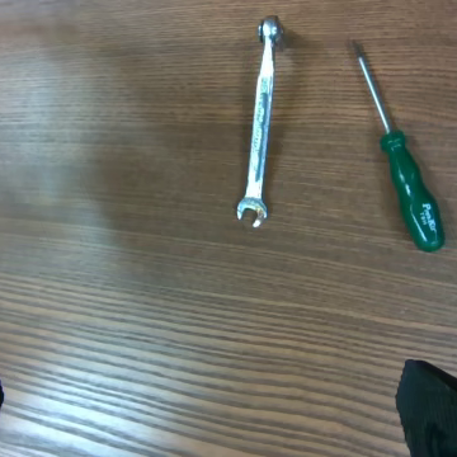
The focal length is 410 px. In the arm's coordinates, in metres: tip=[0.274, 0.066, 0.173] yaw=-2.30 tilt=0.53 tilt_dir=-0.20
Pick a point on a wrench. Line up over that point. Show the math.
Wrench: pixel (271, 31)
Spot straight below the gripper: (278, 287)
Error right in the image: about -0.001 m
Error up in the image: about 0.157 m
Image right, in the arm's axes = (cos(yaw), sin(yaw)) = (cos(-2.30), sin(-2.30)) = (-0.666, -0.746)
Image up, in the arm's axes = (-sin(yaw), cos(yaw)) = (0.746, -0.666)
Move = error right * image right + error up * image up = -0.001 * (-0.666, -0.746) + 0.157 * (0.746, -0.666) = (0.118, -0.104) m
New position = tip + move = (0.274, 0.066) + (0.118, -0.104) = (0.392, -0.038) m
Length of the move = sqrt(0.118^2 + (-0.104)^2) = 0.157 m
Already lined up (within 0.02 m)? 0.157 >= 0.02, so no
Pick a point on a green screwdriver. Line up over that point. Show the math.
Green screwdriver: pixel (418, 202)
Spot straight below the gripper: (278, 287)
Error right in the image: about 0.081 m
Error up in the image: about 0.054 m
Image right, in the arm's axes = (cos(yaw), sin(yaw)) = (cos(-2.30), sin(-2.30)) = (-0.666, -0.746)
Image up, in the arm's axes = (-sin(yaw), cos(yaw)) = (0.746, -0.666)
Move = error right * image right + error up * image up = 0.081 * (-0.666, -0.746) + 0.054 * (0.746, -0.666) = (-0.014, -0.096) m
New position = tip + move = (0.274, 0.066) + (-0.014, -0.096) = (0.260, -0.030) m
Length of the move = sqrt((-0.014)^2 + (-0.096)^2) = 0.097 m
Already lined up (within 0.02 m)? 0.097 >= 0.02, so no
